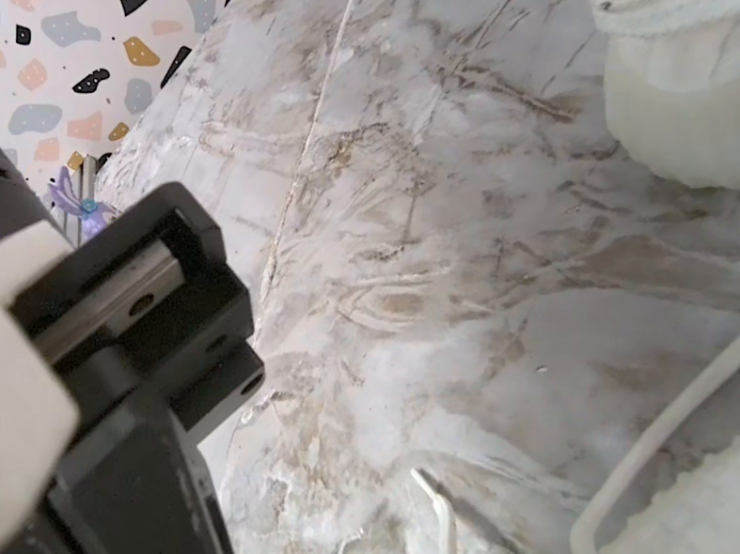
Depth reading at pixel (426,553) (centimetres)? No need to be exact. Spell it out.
twenty-two centimetres

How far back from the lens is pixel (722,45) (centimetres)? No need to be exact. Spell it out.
eighteen centimetres

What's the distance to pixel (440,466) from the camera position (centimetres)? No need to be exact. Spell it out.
twenty-three centimetres

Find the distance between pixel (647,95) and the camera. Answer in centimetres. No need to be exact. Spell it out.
twenty centimetres

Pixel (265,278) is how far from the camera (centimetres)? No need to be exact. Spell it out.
thirty-six centimetres

